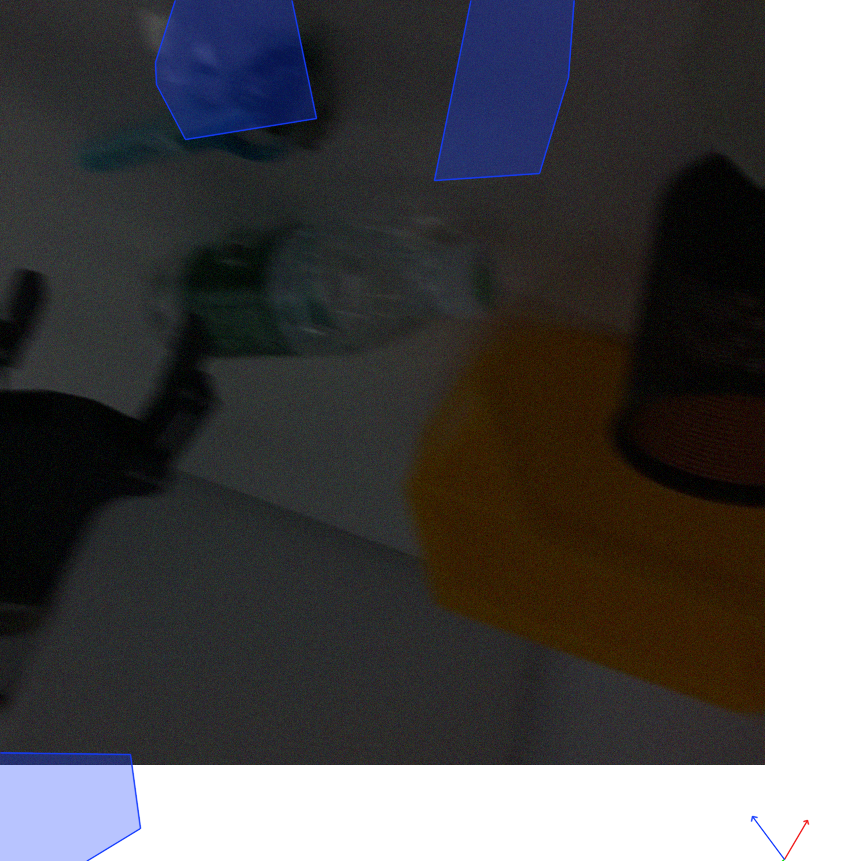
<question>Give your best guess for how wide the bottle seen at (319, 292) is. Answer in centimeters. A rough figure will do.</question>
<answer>6</answer>
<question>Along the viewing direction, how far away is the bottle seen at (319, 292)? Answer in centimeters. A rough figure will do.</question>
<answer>43</answer>
